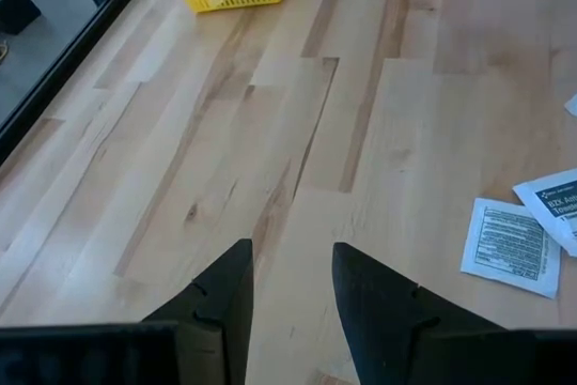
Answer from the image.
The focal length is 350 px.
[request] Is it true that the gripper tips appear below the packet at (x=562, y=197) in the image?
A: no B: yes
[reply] B
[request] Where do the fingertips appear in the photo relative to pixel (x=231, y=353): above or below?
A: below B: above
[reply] B
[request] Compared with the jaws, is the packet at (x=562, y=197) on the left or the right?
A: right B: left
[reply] A
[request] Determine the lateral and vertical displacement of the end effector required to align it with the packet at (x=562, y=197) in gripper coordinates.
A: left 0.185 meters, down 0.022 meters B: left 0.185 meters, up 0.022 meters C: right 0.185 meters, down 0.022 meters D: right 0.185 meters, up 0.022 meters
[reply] C
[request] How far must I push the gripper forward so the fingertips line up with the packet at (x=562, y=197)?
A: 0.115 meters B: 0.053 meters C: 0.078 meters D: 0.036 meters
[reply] A
